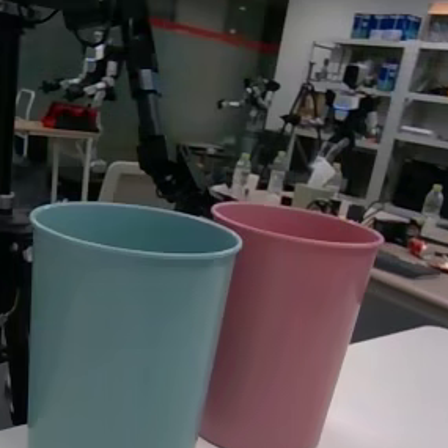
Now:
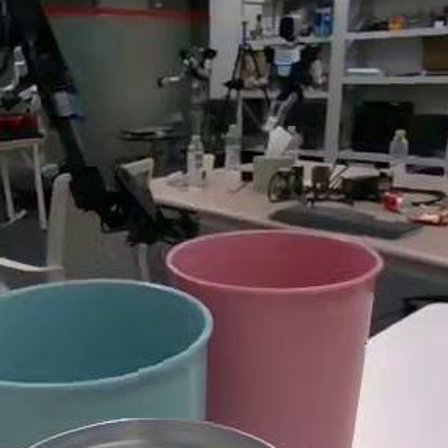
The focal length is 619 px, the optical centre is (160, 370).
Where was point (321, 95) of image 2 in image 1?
[372, 145]
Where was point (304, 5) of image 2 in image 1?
[371, 57]
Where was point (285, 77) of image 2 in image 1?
[340, 122]
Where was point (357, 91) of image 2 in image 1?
[407, 149]
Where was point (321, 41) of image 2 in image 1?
[381, 95]
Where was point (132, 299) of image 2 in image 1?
[180, 227]
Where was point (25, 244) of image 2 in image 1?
hidden
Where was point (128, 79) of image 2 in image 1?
[189, 95]
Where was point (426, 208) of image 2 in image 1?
out of view
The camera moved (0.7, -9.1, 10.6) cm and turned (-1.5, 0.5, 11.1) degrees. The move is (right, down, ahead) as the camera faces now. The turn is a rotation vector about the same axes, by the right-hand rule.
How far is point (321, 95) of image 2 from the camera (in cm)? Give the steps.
In image 1: (372, 145)
Lens distortion: small
With the camera's turn undone = (372, 145) rotated by (1.5, -0.5, -11.1) degrees = (319, 91)
Disparity in y = 91 − 95 = -4 px, too small to triangulate
Estimated depth ≈ 719.6 cm
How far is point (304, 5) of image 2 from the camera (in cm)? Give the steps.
In image 1: (371, 57)
Lens distortion: small
With the camera's turn undone = (371, 57) rotated by (1.5, -0.5, -11.1) degrees = (302, 2)
Disparity in y = 2 − 5 = -3 px, too small to triangulate
Estimated depth ≈ 711.2 cm
